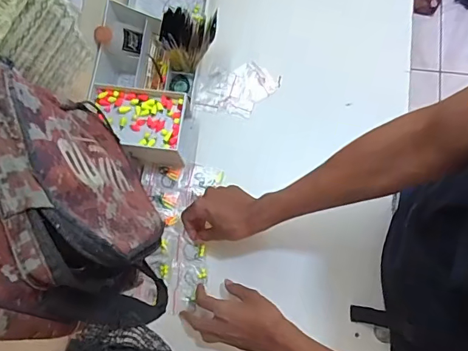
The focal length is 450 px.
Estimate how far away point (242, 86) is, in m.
0.745
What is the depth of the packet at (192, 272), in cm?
68.9
